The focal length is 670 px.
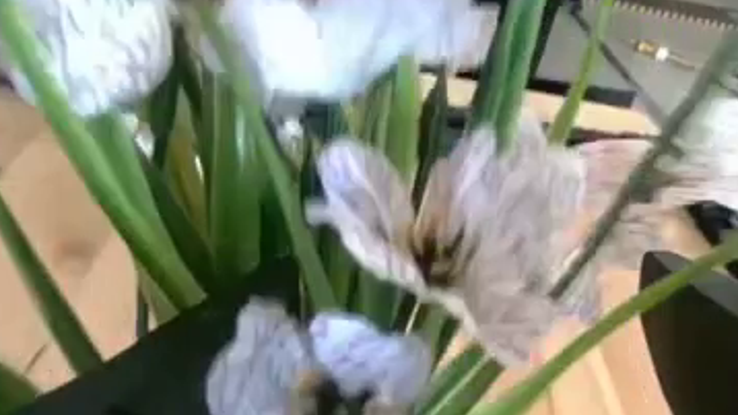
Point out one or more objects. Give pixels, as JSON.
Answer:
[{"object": "green stems", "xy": [407, 116]}]

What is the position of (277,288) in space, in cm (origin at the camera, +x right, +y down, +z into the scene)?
(-1.3, 1.1, 9.5)

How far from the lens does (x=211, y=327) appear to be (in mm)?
78

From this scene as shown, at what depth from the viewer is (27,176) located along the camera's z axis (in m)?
0.500

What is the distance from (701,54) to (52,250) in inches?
151.69

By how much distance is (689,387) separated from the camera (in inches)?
3.53

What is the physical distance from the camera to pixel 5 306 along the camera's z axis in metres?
0.393

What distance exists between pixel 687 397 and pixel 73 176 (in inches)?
19.70

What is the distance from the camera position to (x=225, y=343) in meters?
0.077

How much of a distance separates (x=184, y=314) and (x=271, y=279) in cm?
1.6

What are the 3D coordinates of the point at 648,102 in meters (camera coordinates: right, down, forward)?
(1.263, -0.475, 2.946)

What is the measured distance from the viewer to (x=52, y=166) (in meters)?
0.515

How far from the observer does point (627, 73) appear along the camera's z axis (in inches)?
124.32

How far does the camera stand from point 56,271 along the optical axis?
1.388ft
